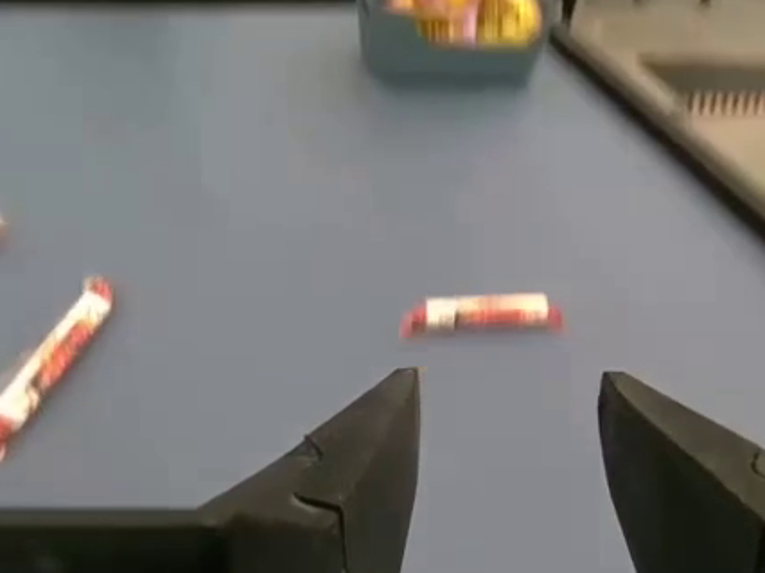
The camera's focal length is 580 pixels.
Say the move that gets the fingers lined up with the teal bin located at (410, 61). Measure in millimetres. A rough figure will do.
left: 49 millimeters, up: 62 millimeters

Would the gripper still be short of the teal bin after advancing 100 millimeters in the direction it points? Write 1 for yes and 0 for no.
1

